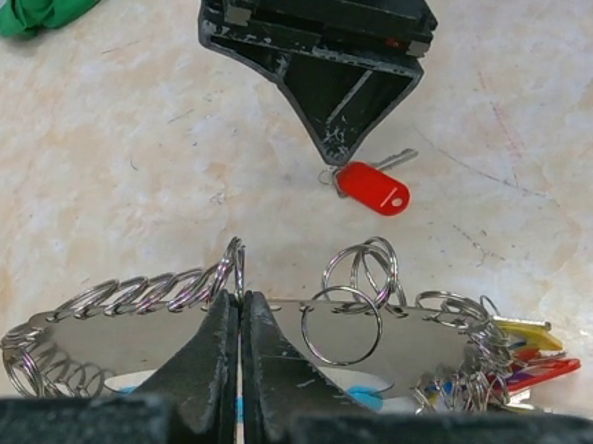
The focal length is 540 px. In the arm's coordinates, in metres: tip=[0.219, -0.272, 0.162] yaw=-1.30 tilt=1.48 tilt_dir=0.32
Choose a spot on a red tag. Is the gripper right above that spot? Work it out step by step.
Red tag: at (372, 187)
Going straight down, the gripper lands at: (396, 427)
Offset right in the picture ≈ 0.010 m, ignoring height (the point only appears left of the landing spot because of the viewpoint)
Offset up in the picture ≈ 0.134 m
Picture right, in the arm's axes = (cos(yaw), sin(yaw)) = (cos(-1.30), sin(-1.30)) = (0.267, -0.964)
Picture up, in the arm's axes = (-sin(yaw), cos(yaw)) = (0.964, 0.267)
Move = offset right · picture right + offset up · picture up = 0.010 · (0.267, -0.964) + 0.134 · (0.964, 0.267) = (0.132, 0.026) m
Goal = tip + move = (0.219, -0.272) + (0.132, 0.026) = (0.351, -0.246) m
Distance to move = √(0.132² + 0.026²) = 0.135 m
Lined up (within 0.02 m)? 0.135 ≥ 0.02, so no
